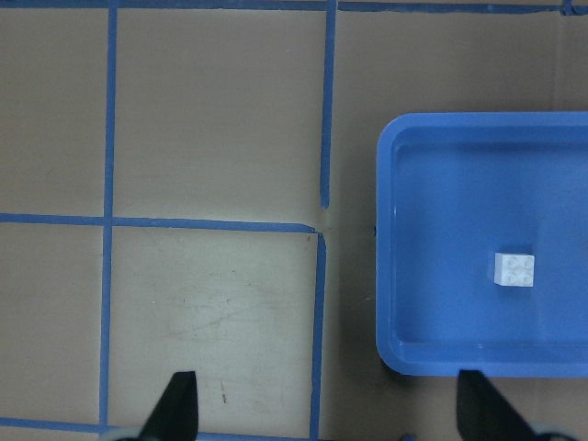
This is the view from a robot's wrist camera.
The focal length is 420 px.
From where the picture was taken, the spot at pixel (84, 84) is about 48 cm away.
Comparing the spot at pixel (52, 355) with the spot at pixel (550, 129), the object at greater depth is the spot at pixel (52, 355).
As far as I can tell, the spot at pixel (211, 32) is 47 cm from the camera.
The distance from the camera to the spot at pixel (513, 119) is 42 cm.
Measured from the camera, the spot at pixel (422, 66) is 46 cm away.
